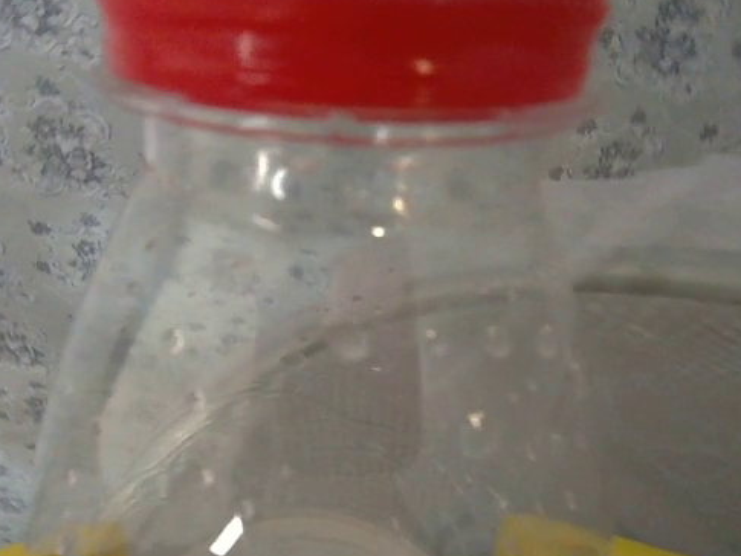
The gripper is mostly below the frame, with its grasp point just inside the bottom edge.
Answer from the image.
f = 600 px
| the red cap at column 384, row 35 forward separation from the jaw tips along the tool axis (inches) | 7.0 |
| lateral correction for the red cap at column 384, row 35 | right |
